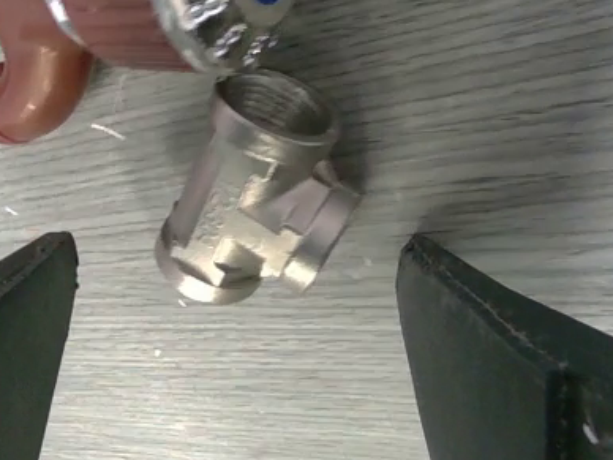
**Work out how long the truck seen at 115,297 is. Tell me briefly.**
I can't see the truck here.

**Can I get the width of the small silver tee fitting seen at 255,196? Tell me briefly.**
Around 33 millimetres across.

